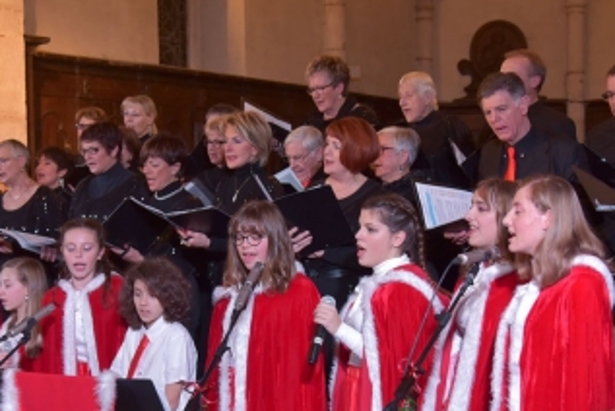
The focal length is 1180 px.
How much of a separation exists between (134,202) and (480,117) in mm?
9430

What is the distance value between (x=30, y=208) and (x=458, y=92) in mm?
9629

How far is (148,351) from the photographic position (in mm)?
4459

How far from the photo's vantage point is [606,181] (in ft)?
15.9

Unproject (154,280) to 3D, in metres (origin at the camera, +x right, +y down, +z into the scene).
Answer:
(-0.58, 0.28, 4.47)

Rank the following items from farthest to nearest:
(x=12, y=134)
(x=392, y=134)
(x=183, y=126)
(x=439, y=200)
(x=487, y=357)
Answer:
(x=183, y=126) → (x=12, y=134) → (x=392, y=134) → (x=439, y=200) → (x=487, y=357)

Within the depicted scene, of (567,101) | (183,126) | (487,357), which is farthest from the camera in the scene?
(567,101)

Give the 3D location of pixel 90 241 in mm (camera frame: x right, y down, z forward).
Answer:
(-908, 148, 4883)

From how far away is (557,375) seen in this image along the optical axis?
3415mm

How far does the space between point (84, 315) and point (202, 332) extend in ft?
2.38

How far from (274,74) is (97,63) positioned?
2879 mm

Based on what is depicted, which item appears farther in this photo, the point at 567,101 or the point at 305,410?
the point at 567,101

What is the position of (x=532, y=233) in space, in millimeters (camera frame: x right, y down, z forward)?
(664, 85, 3565)

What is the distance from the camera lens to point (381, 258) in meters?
4.21

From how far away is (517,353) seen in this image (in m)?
3.55

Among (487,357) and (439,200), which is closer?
(487,357)

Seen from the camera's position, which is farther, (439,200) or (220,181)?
(220,181)

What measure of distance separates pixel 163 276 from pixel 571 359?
1.70 meters

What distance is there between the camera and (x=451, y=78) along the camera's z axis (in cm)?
1513

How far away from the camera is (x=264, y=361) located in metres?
4.27

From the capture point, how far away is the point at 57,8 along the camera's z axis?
10452 mm

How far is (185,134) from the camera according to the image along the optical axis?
1107 centimetres

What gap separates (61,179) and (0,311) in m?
1.00
